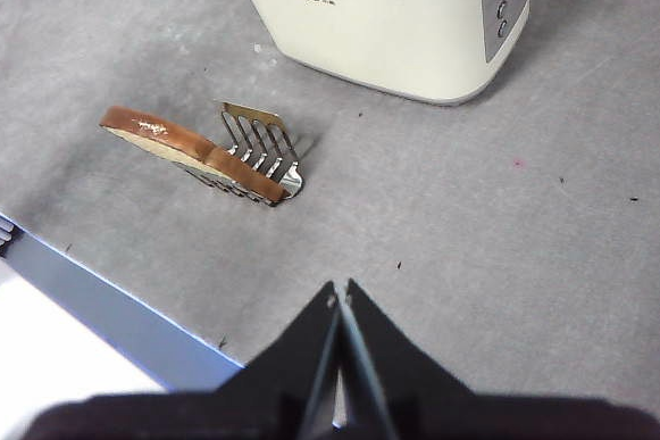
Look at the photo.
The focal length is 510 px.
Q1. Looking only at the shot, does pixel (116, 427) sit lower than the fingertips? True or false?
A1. True.

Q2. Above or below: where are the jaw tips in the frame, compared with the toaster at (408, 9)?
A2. Below.

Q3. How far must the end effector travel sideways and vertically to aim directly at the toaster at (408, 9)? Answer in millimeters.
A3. Right: 49 mm and up: 63 mm.

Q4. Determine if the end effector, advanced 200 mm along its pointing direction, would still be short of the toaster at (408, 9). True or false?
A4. True.

